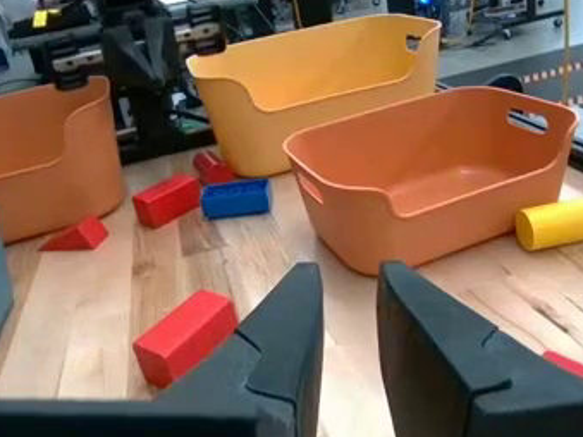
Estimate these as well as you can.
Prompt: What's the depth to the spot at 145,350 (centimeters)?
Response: 33.8 cm

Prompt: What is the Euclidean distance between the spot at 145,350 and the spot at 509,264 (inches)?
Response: 10.0 in

